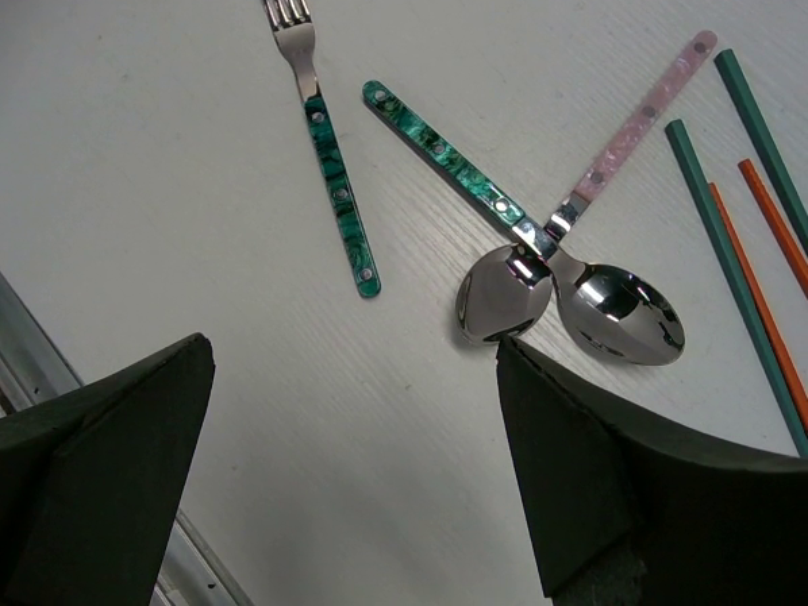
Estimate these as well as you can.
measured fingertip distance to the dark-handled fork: 25.8 centimetres.
